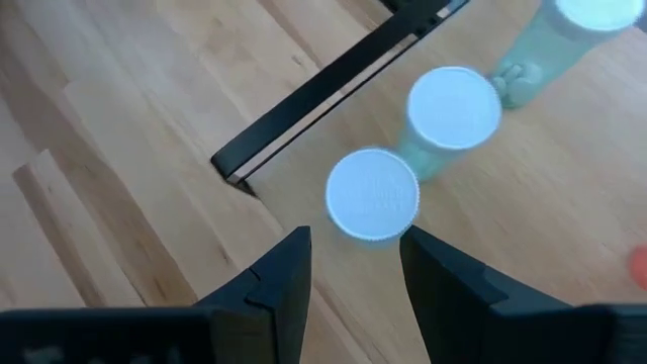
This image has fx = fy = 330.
Q: Tell me the width of the white cap in the real world. Measure in centimeters. Number only.
A: 2.5
